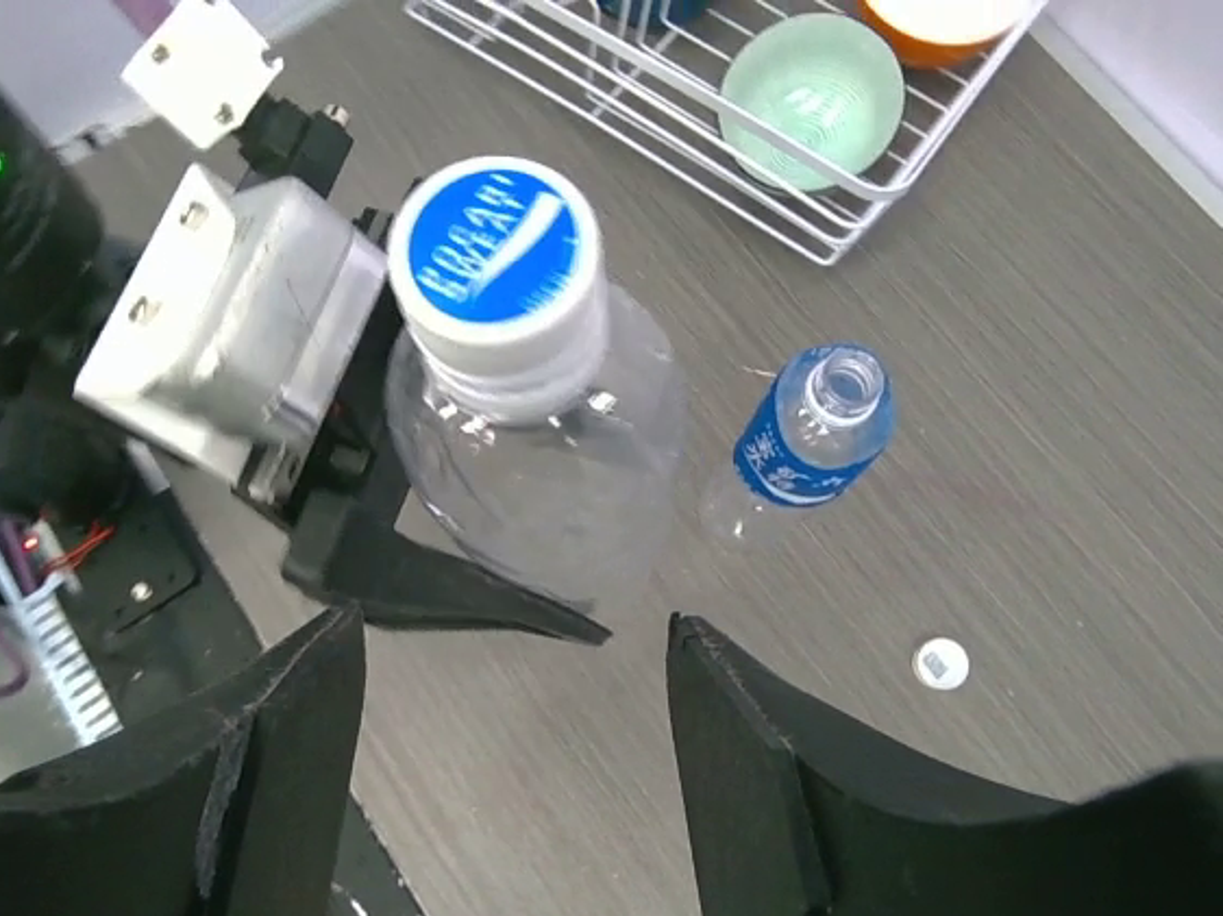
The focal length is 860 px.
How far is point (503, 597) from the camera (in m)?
0.248
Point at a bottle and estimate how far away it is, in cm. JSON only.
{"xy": [534, 379], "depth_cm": 12.3}
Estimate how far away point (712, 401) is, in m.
0.572
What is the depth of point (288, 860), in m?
0.100
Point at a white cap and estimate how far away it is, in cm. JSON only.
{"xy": [495, 251], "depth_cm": 11.4}
